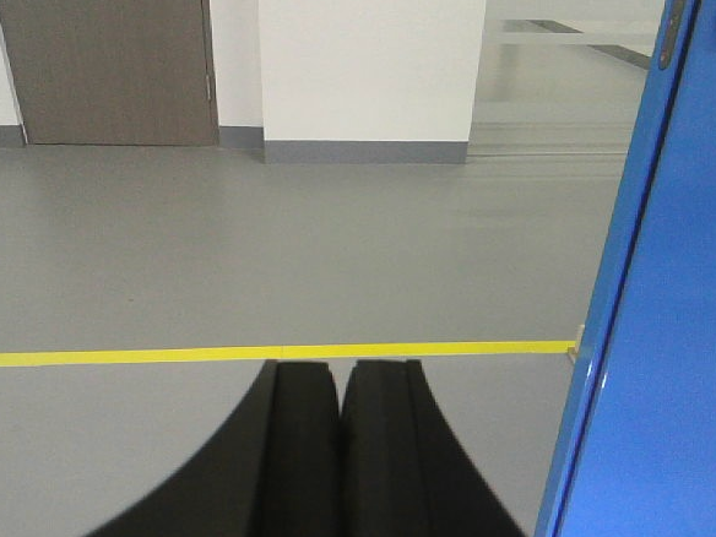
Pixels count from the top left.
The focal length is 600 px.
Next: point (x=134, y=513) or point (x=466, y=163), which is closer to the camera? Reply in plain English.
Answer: Looks like point (x=134, y=513).
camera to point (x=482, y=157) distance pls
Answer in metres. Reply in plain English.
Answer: 3.0 m.
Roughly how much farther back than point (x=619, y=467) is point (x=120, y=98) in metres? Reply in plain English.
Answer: 2.1 m behind.
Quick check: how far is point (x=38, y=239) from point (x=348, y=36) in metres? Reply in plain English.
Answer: 1.5 m
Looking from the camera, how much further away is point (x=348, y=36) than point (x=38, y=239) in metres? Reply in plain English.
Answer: It's 0.4 m farther away.
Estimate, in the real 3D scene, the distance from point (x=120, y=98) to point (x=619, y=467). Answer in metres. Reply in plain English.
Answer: It comes to 2.8 m.
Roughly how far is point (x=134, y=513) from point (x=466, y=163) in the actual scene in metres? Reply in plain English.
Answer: About 2.9 m.
